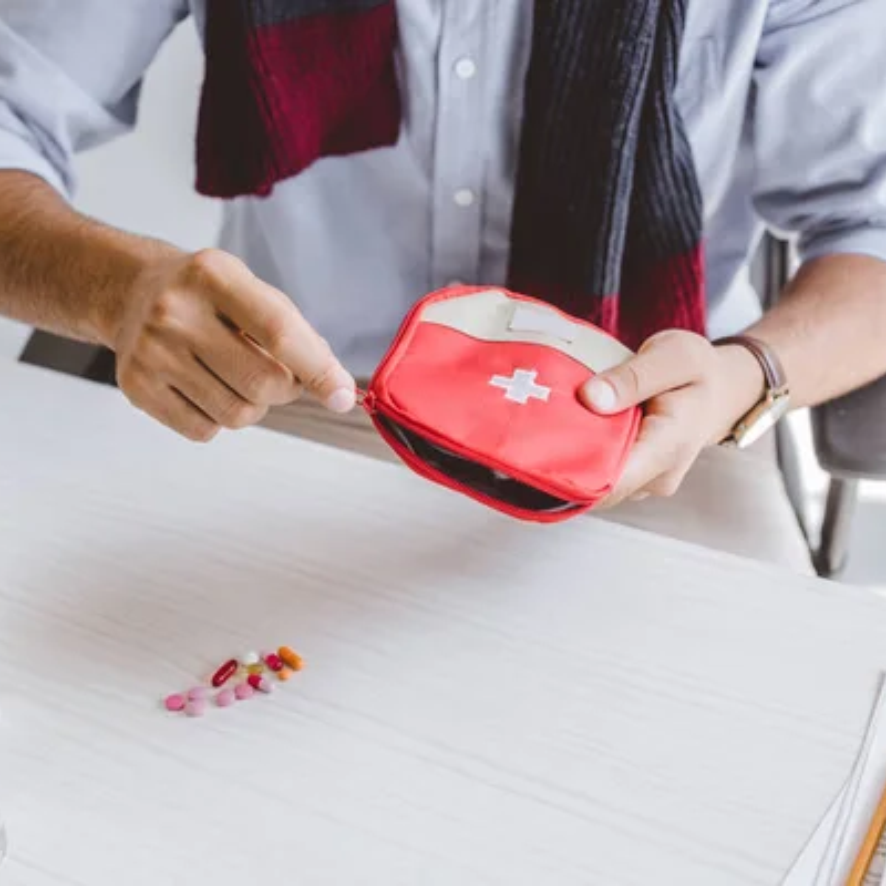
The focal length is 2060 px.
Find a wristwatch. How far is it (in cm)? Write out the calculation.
Pixel: (769, 397)
Opposite edges: (754, 441), (760, 342)
Size in pixels = sqrt((760 - 754)^2 + (441 - 342)^2) = 99 px
Actual size: about 6.0 cm
Distance from the camera = focal length * actual size / size in pixels = 2060 * 6.0 / 99 = 124.8 cm
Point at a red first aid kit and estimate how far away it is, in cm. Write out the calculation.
Pixel: (501, 402)
Opposite edges: (397, 340), (621, 472)
Size in pixels = sqrt((621 - 397)^2 + (472 - 340)^2) = 260 px
Actual size: about 13.4 cm
Distance from the camera = focal length * actual size / size in pixels = 2060 * 13.4 / 260 = 106.2 cm
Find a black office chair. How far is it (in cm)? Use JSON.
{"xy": [836, 428], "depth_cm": 124.0}
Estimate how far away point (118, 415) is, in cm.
118.6
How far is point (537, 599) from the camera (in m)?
1.05
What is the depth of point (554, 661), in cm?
102.3
